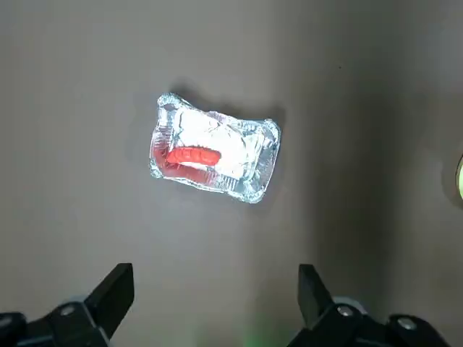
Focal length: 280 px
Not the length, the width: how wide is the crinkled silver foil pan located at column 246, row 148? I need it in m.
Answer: 0.143 m
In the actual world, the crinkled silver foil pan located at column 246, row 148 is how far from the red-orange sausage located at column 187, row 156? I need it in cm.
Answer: 11.4 cm
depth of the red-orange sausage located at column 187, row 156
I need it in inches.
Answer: 21.0 in
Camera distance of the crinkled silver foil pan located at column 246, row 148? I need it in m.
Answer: 0.523 m
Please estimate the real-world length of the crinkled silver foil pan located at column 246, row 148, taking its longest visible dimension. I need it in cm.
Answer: 23.1 cm
